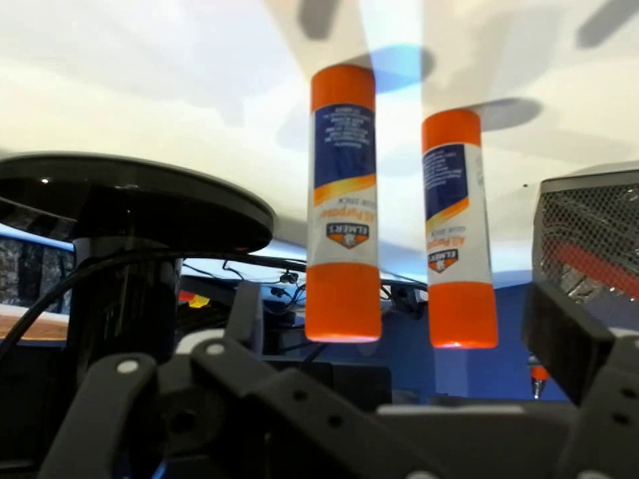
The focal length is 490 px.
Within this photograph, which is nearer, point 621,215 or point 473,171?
point 473,171

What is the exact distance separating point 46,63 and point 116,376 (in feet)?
0.52

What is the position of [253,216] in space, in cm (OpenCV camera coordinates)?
(-4.5, -1.6, 33.7)

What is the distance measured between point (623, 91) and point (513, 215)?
0.512 ft

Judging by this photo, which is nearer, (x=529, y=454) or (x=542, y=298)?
(x=529, y=454)

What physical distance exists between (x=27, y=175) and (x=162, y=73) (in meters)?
0.13

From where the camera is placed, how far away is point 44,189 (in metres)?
0.30

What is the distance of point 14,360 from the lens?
317 millimetres

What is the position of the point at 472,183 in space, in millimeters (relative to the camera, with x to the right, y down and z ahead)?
(68, -25, 220)

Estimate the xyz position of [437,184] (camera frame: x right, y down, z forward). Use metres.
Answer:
(0.054, -0.025, 0.224)

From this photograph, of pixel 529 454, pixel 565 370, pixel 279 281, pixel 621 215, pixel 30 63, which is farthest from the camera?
pixel 279 281

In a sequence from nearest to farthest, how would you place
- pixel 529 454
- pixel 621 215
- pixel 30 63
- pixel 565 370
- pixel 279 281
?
pixel 529 454
pixel 565 370
pixel 30 63
pixel 621 215
pixel 279 281

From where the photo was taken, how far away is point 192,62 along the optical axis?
0.20 metres

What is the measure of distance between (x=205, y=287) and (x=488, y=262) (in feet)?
1.49

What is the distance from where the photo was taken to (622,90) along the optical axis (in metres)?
0.22

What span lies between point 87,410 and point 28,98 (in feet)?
0.62

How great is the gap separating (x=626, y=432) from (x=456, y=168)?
15.6 centimetres

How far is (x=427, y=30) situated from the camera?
0.18 meters

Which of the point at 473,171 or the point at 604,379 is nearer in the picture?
the point at 604,379

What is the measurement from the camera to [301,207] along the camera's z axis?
366mm

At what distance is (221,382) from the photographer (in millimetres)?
101

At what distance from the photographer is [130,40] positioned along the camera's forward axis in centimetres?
18.6

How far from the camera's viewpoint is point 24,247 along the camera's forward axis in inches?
17.80
